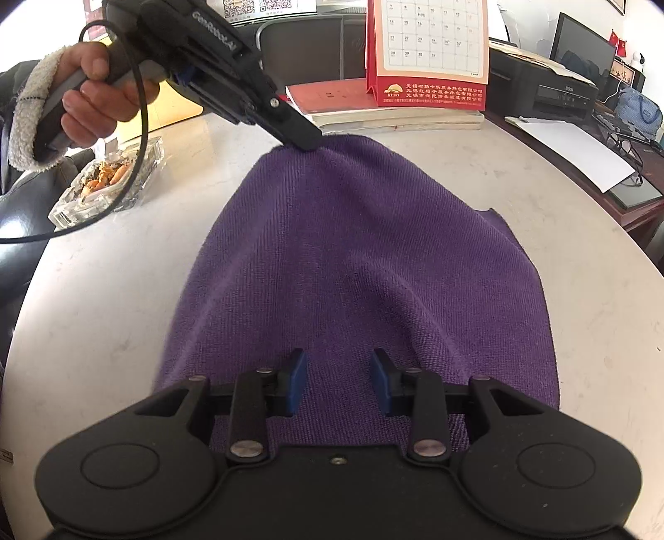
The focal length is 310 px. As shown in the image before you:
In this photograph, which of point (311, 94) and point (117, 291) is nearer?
point (117, 291)

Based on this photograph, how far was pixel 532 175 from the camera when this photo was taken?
0.283 m

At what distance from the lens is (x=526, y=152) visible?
1.054ft

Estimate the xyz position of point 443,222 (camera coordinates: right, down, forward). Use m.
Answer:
(0.061, -0.036, 0.172)

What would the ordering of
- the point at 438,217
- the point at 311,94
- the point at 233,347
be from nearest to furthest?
1. the point at 233,347
2. the point at 438,217
3. the point at 311,94

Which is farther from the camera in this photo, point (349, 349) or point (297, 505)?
point (349, 349)

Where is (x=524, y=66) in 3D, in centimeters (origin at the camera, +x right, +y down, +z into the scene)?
(32.9, -38.5, 36.9)

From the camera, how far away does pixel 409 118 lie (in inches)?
13.04

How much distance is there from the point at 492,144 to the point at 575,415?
0.329 meters

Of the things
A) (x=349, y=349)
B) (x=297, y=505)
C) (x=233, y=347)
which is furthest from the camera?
(x=349, y=349)

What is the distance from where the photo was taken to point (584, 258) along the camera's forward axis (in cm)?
20.1

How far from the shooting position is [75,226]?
0.814ft

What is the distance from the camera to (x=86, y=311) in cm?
18.0

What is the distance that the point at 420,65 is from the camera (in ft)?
0.958

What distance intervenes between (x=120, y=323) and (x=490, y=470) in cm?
22.0

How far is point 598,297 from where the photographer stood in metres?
0.174

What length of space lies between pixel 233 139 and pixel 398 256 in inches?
11.82

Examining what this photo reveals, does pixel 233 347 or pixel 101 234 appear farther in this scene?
pixel 101 234

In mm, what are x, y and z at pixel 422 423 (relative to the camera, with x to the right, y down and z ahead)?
(18, 31, 62)

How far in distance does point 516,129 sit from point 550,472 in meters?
0.540

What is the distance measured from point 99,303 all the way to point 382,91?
1.188 feet

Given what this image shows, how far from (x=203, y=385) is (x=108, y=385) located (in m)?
0.129

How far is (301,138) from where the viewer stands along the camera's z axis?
153 millimetres
